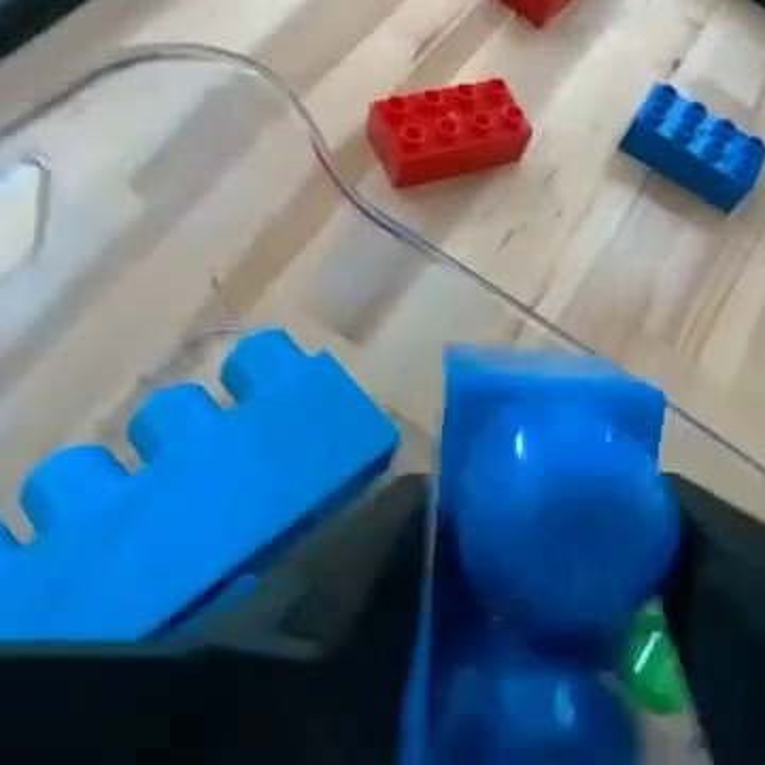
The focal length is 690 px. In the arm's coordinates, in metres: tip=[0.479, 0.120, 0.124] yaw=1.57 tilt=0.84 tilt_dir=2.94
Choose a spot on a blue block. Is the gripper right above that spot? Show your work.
Blue block: at (545, 511)
Spot straight below the gripper: (544, 508)
Gap right in the picture ≈ -0.008 m
Gap up in the picture ≈ -0.008 m
Picture right, in the arm's axes = (cos(yaw), sin(yaw)) = (cos(1.57), sin(1.57)) = (0.001, 1.000)
Picture up, in the arm's axes = (-sin(yaw), cos(yaw)) = (-1.000, 0.001)
Move = gap right × picture right + gap up × picture up = -0.008 × (0.001, 1.000) + (-0.008) × (-1.000, 0.001) = (0.008, -0.008) m
Goal = tip + move = (0.479, 0.120) + (0.008, -0.008) = (0.487, 0.112) m
Length of the move = √(0.008² + (-0.008)²) = 0.011 m
Lined up (within 0.02 m)? 0.011 < 0.02, so yes
